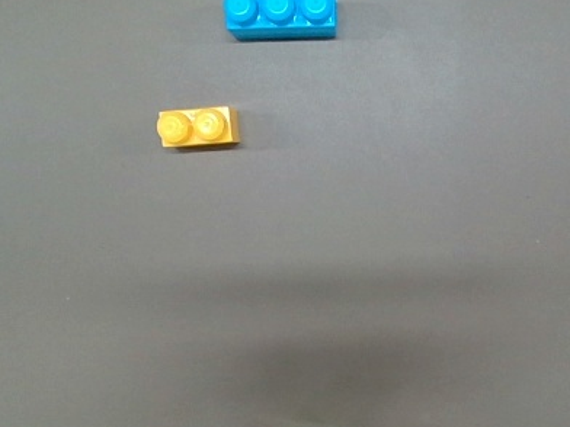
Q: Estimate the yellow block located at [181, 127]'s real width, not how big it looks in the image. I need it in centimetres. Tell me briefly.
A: Roughly 3 cm.
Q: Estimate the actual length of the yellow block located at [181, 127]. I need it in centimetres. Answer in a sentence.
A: My estimate is 7 cm.
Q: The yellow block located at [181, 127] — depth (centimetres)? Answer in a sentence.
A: The camera is 50 cm from the yellow block located at [181, 127].
